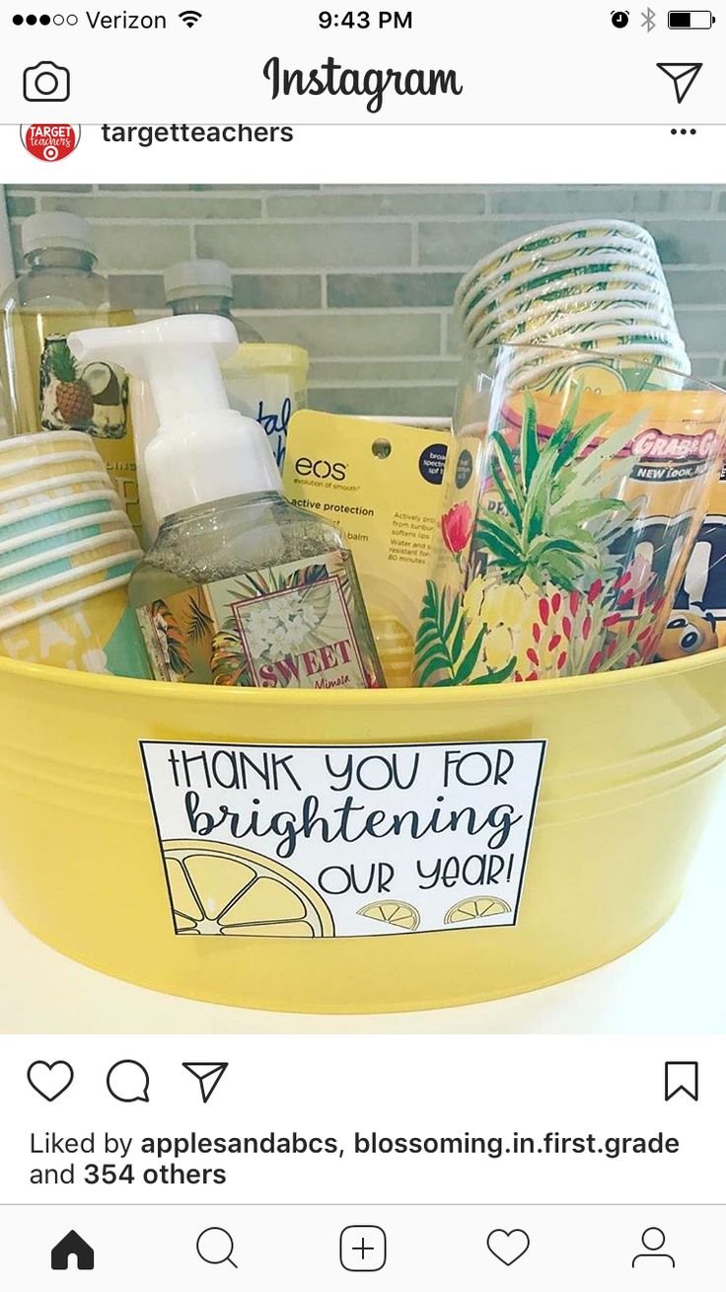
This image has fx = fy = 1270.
(1) Which is physically bigger? the white gift tag at (342,837) or the white paper cup at (583,331)
A) the white paper cup
B) the white gift tag
Solution: B)
(2) Range to the white paper cup at (583,331)?
A) 0.27 metres
B) 0.48 metres
C) 0.15 metres
D) 0.08 metres
Solution: B)
(3) How far do you reckon the foaming soap dispenser at (232,531) is from the white paper cup at (583,331)?
A) 0.16 metres
B) 0.08 metres
Solution: A)
